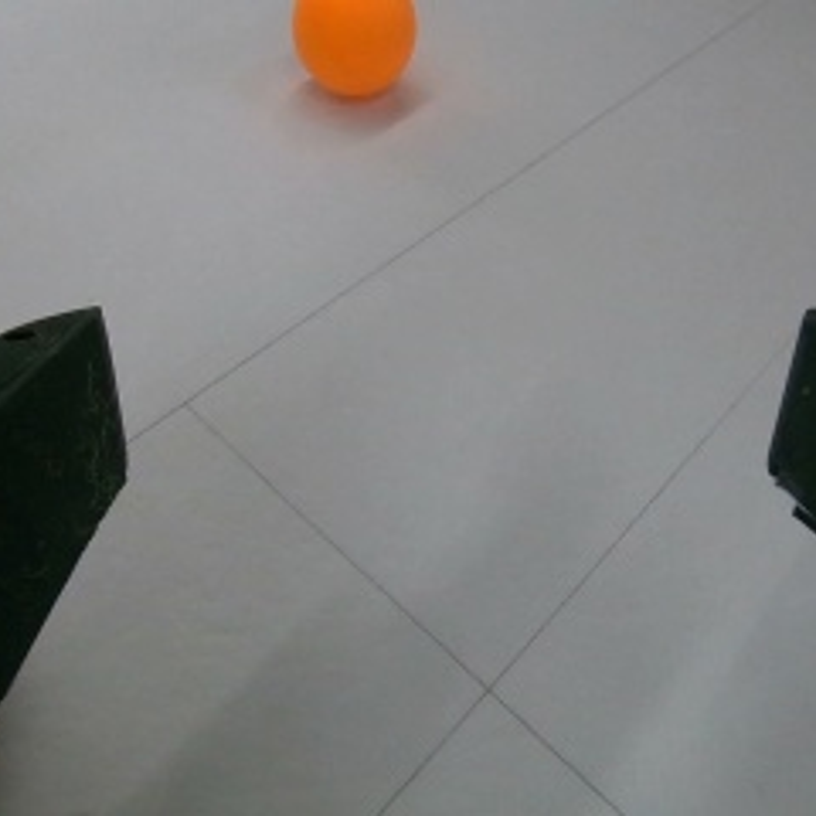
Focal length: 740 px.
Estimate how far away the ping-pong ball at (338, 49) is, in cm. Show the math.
Real size: about 3.6 cm
Endpoints: (297, 49), (413, 49)
Size in the image = 413 - 297 = 116 px
Depth = focal length * real size / size in the image = 740 * 3.6 / 116 = 23.0 cm
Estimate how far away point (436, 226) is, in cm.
20.7
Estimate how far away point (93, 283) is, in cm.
18.9
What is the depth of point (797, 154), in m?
0.233
